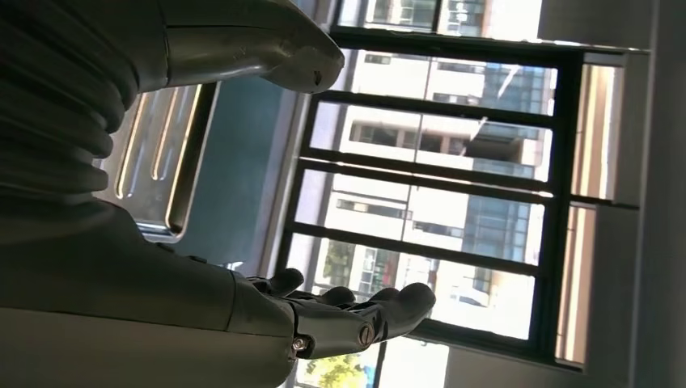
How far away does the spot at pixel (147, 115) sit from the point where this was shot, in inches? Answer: The spot at pixel (147, 115) sits about 13.5 in away.
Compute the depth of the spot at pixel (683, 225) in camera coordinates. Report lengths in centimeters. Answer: The spot at pixel (683, 225) sits about 134.2 cm away.
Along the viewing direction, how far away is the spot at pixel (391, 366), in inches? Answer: Its depth is about 73.6 in.
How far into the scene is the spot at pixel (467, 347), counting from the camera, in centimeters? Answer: Estimated at 173.5 cm.
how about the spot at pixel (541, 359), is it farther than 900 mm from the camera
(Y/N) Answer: Y.
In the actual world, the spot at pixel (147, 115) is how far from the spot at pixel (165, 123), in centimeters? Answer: Looks like 2.6 cm.
